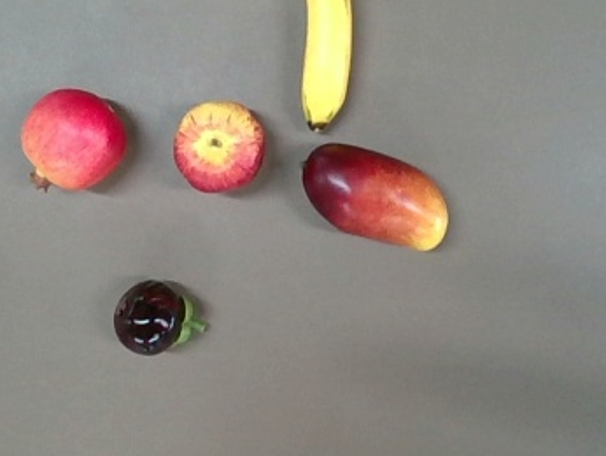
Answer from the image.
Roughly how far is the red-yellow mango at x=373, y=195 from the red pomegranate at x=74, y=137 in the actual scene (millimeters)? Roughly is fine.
232 mm
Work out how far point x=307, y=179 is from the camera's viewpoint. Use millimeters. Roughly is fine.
544 mm
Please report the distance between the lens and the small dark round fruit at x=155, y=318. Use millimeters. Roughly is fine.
546 mm
